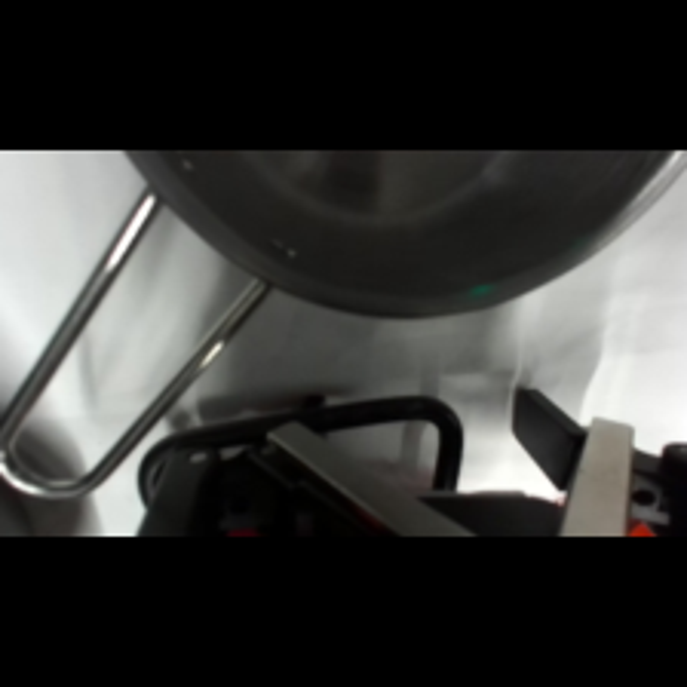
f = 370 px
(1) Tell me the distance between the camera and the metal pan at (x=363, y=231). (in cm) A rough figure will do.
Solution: ~12 cm
